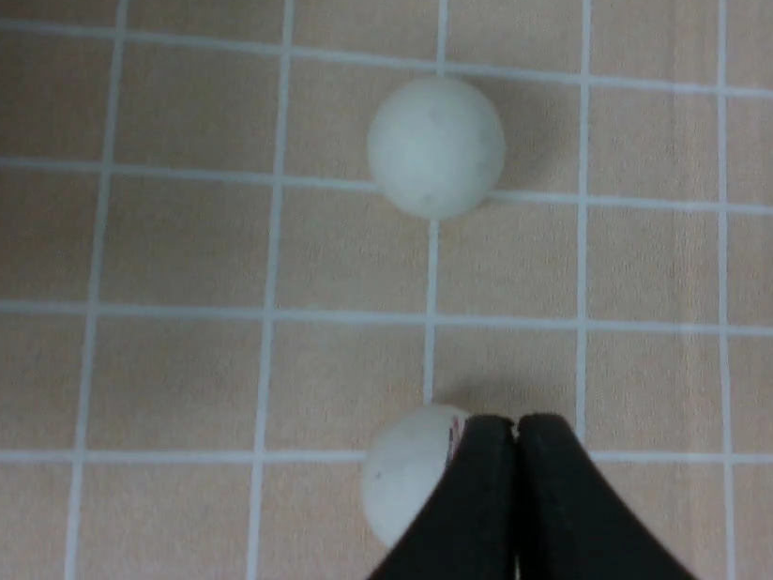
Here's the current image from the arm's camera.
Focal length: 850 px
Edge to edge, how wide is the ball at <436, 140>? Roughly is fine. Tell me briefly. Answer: 38 millimetres, roughly.
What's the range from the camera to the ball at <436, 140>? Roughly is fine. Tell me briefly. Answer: Around 226 millimetres.
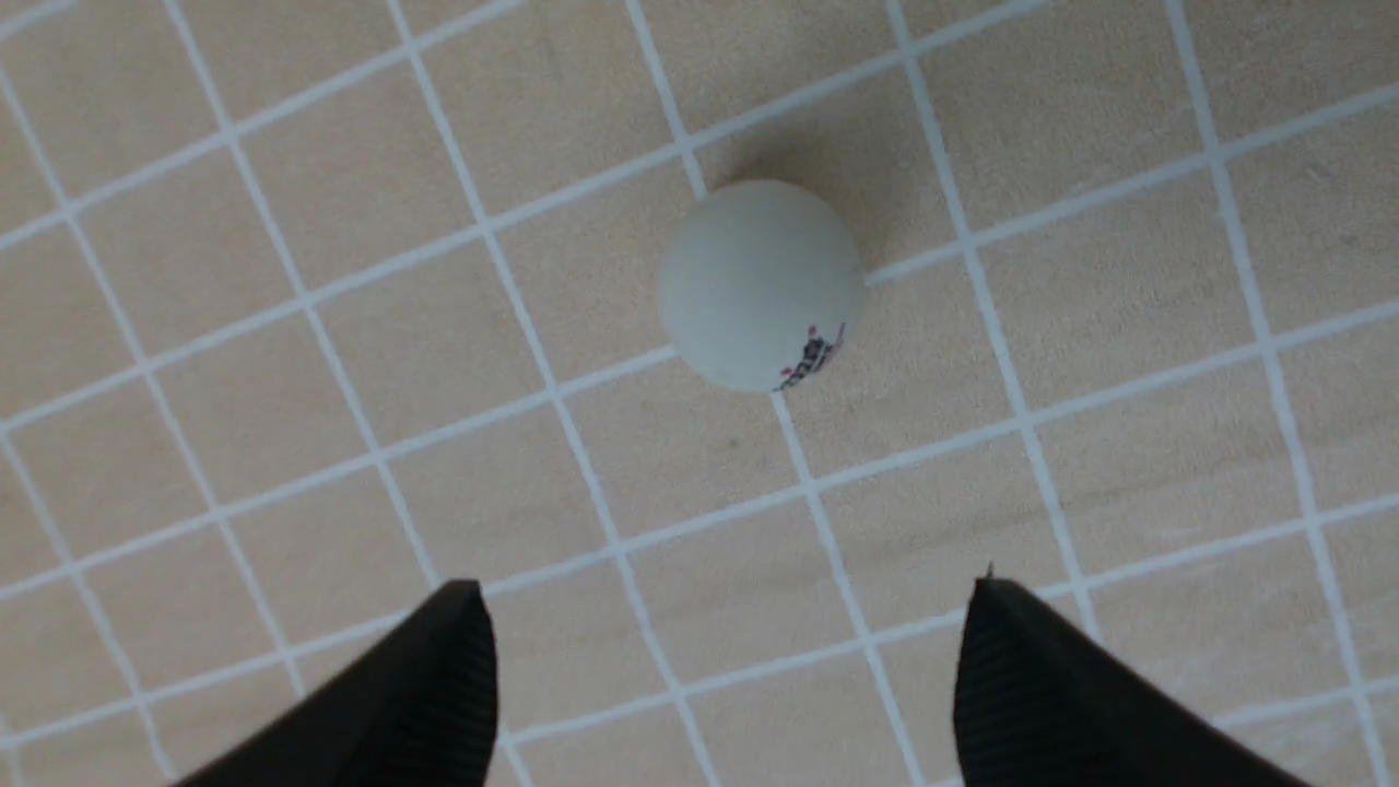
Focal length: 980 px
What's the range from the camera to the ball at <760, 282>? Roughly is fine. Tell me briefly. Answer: Around 179 millimetres.
